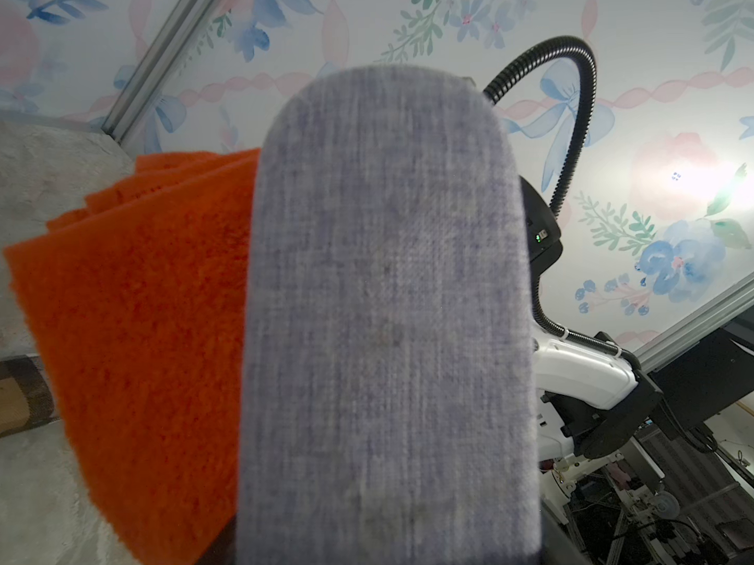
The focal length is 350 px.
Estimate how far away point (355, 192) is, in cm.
6.7
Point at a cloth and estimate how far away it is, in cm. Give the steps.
Location: (390, 449)
Endpoints: (246, 334), (529, 335)
Apparent size = sqrt((529 - 246)^2 + (335 - 334)^2) = 283 px
True size ≈ 5.6 cm
Distance from the camera = focal length * true size / apparent size = 350 * 5.6 / 283 = 6.9 cm
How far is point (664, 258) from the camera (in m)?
0.643
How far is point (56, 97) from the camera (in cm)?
56.9
